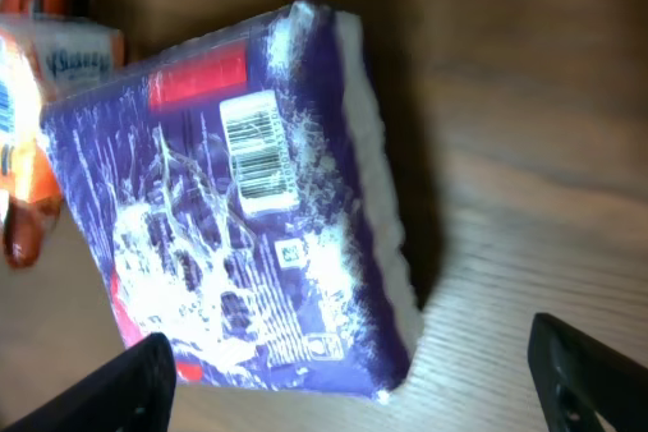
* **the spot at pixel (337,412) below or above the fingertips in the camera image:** Below.
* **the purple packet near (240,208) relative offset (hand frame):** 30 millimetres left, then 18 millimetres up, then 42 millimetres forward.
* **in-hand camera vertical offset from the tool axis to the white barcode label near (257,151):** 36 millimetres up.
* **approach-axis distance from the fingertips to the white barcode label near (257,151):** 43 millimetres.
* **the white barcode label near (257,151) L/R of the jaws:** Left.
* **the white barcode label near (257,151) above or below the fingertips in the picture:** Above.
